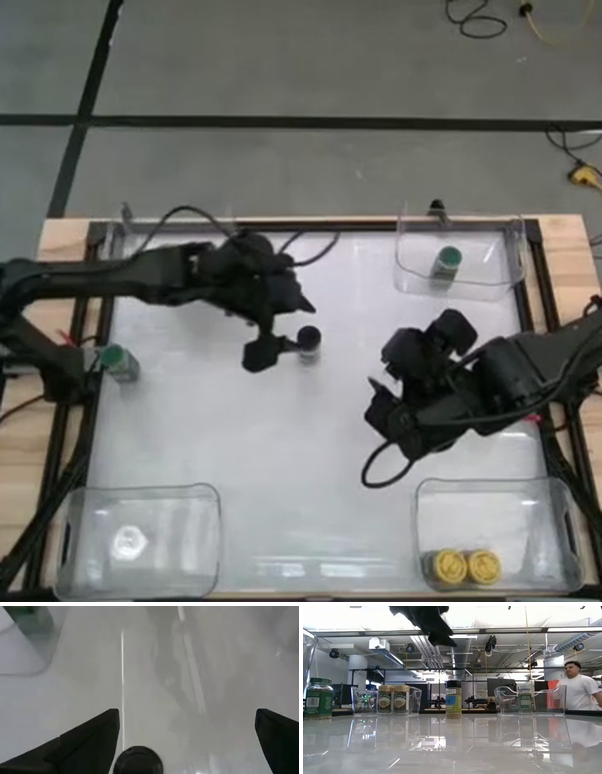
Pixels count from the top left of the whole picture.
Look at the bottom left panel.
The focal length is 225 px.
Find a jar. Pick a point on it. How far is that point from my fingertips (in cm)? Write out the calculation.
Where the fingertips would meet: pixel (188, 717), depth ≈ 11.0 cm
Jar: pixel (137, 772), depth ≈ 19.1 cm
Forward = object depth − fingertip depth = 19.1 − 11.0 = 8.1 cm
Right of the fingertips ≈ -3.6 cm
Down from the fingertips ≈ 6.2 cm
Straight-line distance = √(forward² + right² + down²) = √(8.1² + (-3.6)² + 6.2²) = 10.8 cm
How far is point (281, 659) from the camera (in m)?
0.393
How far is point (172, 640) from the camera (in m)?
0.408
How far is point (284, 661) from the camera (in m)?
0.391
